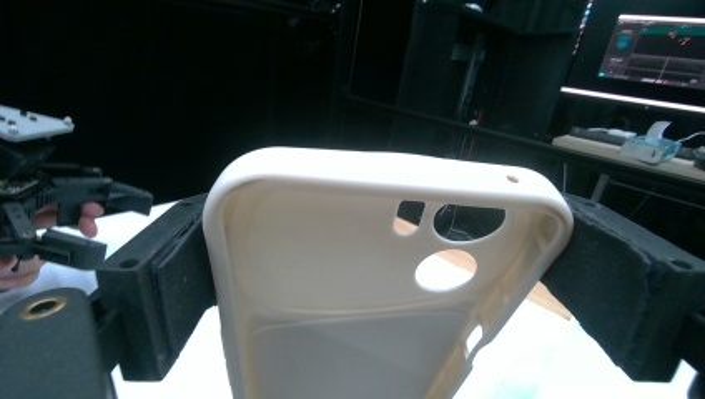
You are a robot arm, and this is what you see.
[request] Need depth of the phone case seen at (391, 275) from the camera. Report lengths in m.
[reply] 0.09
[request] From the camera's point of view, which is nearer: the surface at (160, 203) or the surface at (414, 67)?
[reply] surface at (160, 203)
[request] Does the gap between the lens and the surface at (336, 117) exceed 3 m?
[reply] No
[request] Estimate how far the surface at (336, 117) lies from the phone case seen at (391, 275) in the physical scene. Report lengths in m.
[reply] 1.62
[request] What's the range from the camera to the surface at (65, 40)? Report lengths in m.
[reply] 0.92
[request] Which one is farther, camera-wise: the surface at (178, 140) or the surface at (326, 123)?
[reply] surface at (326, 123)
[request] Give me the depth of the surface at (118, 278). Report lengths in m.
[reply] 0.06
